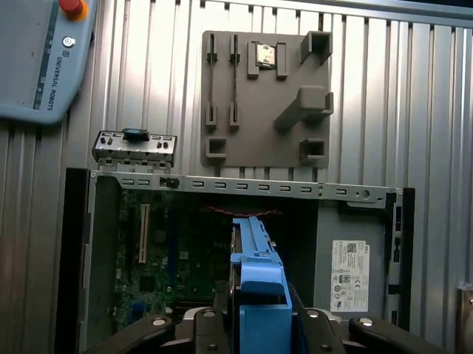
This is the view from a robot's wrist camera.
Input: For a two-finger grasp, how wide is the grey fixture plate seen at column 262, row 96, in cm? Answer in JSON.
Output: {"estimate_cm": 20.2}
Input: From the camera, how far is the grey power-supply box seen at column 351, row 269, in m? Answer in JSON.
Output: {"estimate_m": 0.315}
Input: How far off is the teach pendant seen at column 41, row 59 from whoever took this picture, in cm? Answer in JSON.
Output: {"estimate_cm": 41.7}
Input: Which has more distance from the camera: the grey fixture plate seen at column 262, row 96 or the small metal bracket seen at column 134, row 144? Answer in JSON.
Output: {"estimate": "grey fixture plate"}
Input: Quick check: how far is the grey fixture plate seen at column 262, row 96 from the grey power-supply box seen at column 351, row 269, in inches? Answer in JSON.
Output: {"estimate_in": 11.3}
